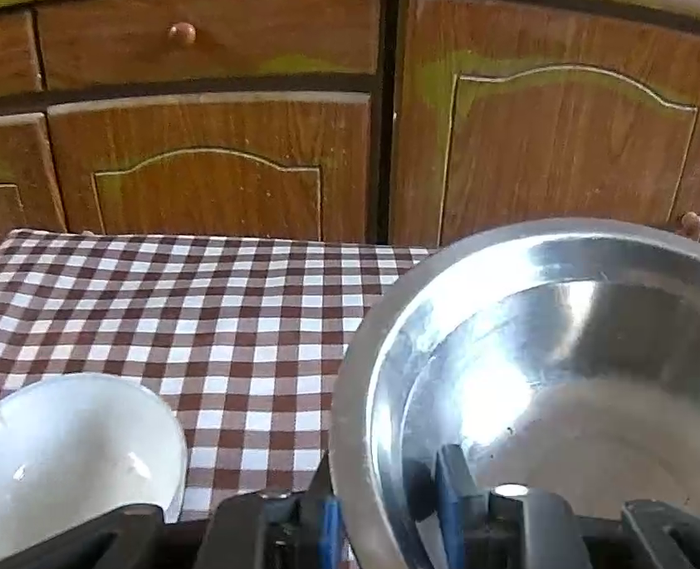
[request] Need the closer of the point at (179, 335) and the point at (401, 322) to the camera.
[reply] the point at (401, 322)
[request] What's the distance to the point at (216, 185) from the camera position?
[reply] approximately 26.3 inches
[request] Is it more than 40 inches from the camera to the point at (33, 254)?
[reply] no
[request] Is the point at (206, 139) more distant from the camera than 50 inches?
[reply] no
[request] Tell me the distance from the viewpoint to the point at (173, 357).
[reply] approximately 16.5 inches
[request] What's the camera's distance to the point at (17, 236)?
[reply] approximately 21.5 inches
